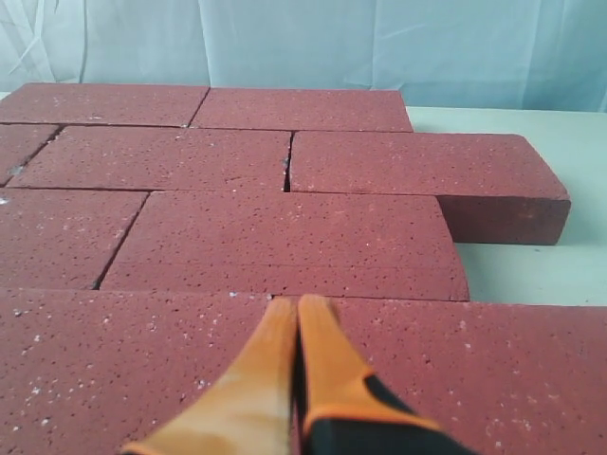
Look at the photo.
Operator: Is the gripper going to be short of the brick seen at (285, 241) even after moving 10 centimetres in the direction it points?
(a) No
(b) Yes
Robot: (b)
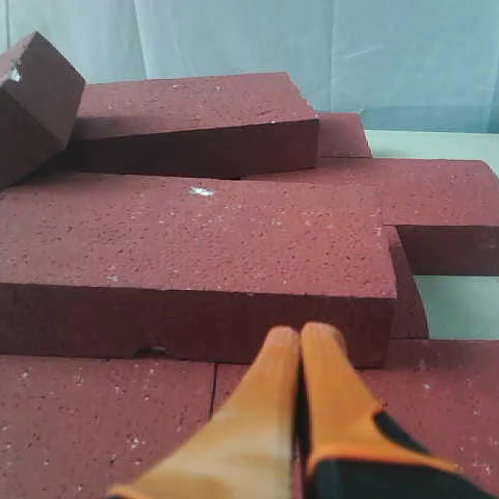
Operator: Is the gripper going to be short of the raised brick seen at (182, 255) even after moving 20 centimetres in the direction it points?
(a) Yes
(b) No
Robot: (b)
